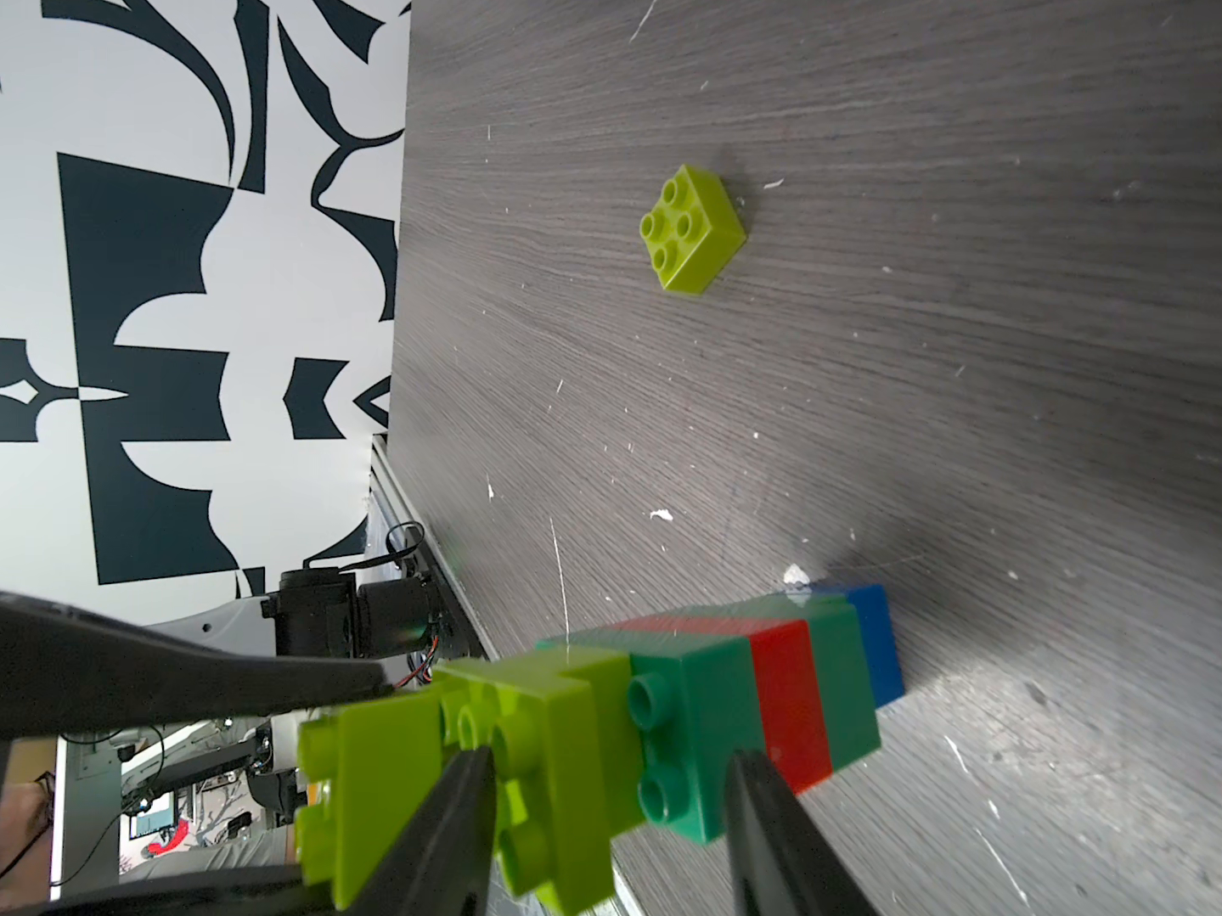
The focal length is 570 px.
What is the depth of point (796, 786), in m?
0.121
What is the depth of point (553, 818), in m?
0.089
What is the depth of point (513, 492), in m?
0.409
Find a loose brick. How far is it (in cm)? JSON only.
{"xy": [691, 229], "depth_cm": 21.3}
